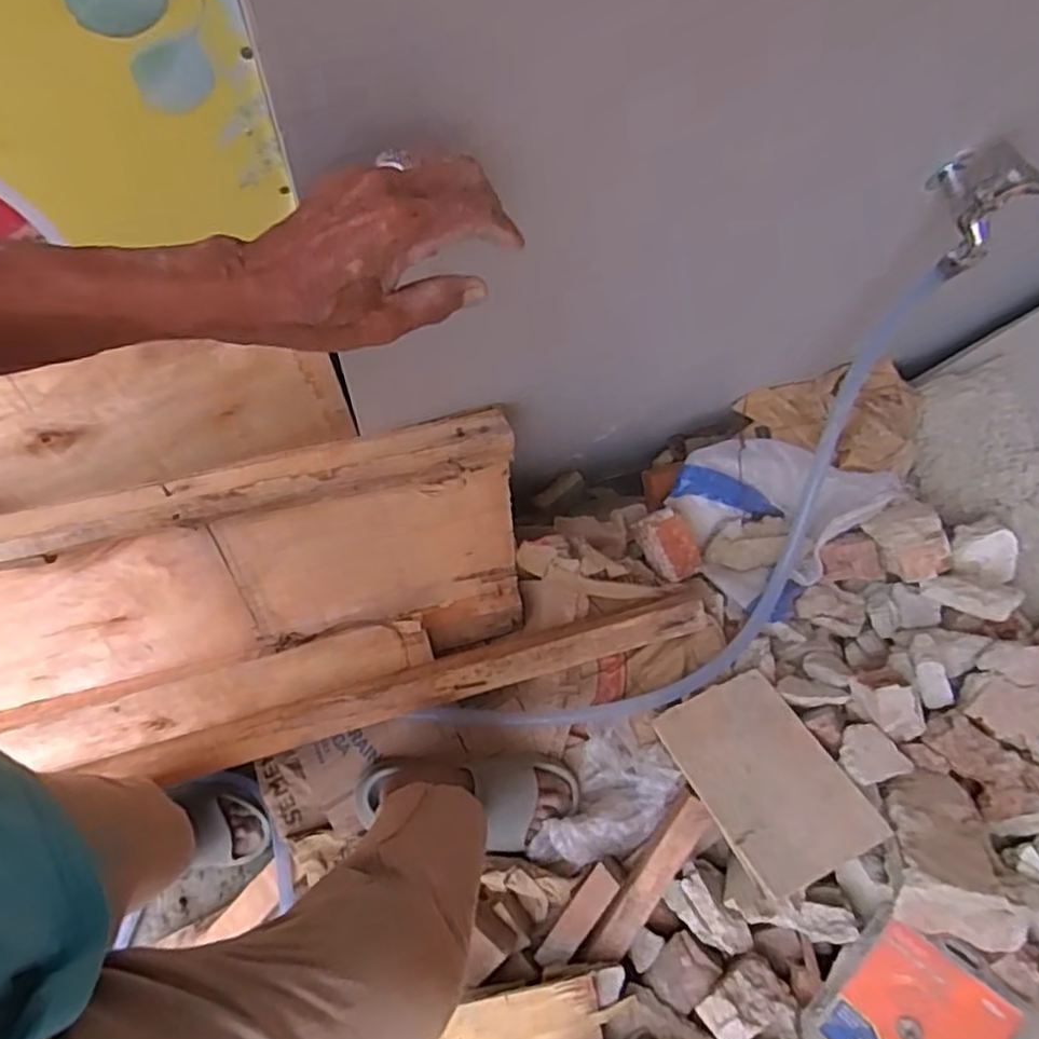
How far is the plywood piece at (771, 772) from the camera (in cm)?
81.9
